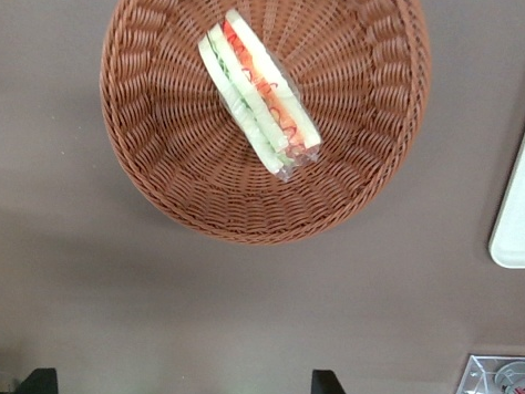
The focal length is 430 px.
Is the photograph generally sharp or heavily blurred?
Generally sharp

is the gripper right of the round reddish-brown wicker basket near 163,133
True or false?
True

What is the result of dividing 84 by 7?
12

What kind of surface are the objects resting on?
The objects are resting on a smooth, plain grey surface.

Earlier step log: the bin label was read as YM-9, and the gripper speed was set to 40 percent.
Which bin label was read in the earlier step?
The bin label was read as YM-9.

Quick one: is the sandwich near 260,91 leftward of the tool tip? True or false?
False

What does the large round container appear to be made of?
Woven wicker

